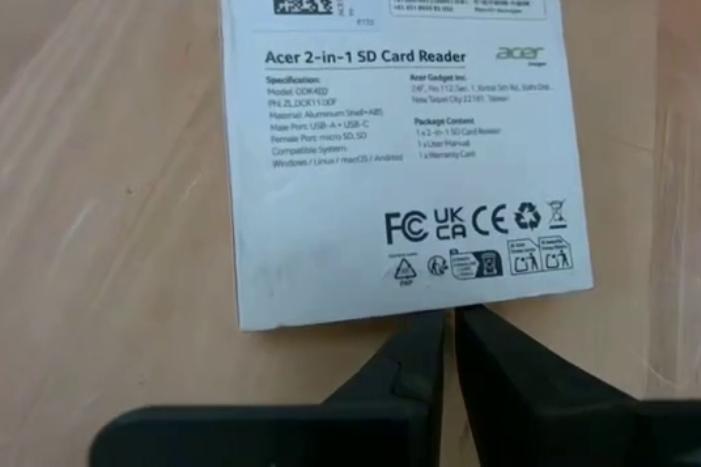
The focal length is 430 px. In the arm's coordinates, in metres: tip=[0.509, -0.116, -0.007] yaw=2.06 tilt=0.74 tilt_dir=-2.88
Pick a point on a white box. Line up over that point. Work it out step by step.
White box: at (406, 179)
Where the gripper would land: (444, 310)
Gap right in the picture ≈ -0.016 m
Gap up in the picture ≈ 0.020 m
Picture right, in the arm's axes = (cos(yaw), sin(yaw)) = (cos(2.06), sin(2.06)) = (-0.470, 0.883)
Picture up, in the arm's axes = (-sin(yaw), cos(yaw)) = (-0.883, -0.470)
Move = gap right * picture right + gap up * picture up = -0.016 * (-0.470, 0.883) + 0.020 * (-0.883, -0.470) = (-0.010, -0.024) m
Target = tip + move = (0.509, -0.116) + (-0.010, -0.024) = (0.499, -0.140) m
Length of the move = sqrt((-0.010)^2 + (-0.024)^2) = 0.026 m
Lined up to begin with (within 0.02 m)? 0.026 >= 0.02, so no
